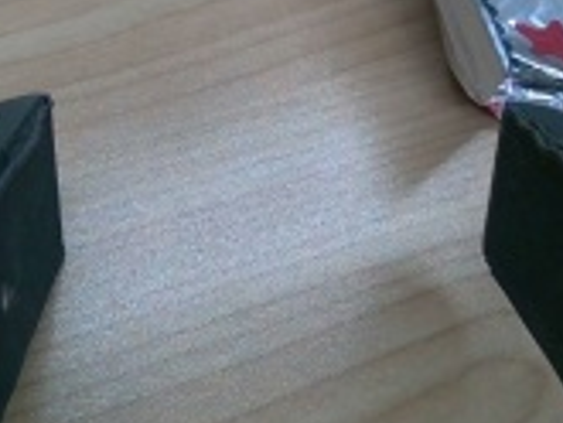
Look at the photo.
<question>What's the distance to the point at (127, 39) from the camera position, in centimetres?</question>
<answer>12.4 cm.</answer>
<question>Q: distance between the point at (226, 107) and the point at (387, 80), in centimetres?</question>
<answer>3.0 cm.</answer>
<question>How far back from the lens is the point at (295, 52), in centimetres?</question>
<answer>13.0 cm.</answer>
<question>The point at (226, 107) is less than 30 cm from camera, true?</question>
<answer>Yes.</answer>
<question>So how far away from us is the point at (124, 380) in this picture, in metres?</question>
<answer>0.101 m.</answer>
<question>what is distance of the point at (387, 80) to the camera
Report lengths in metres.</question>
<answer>0.132 m.</answer>
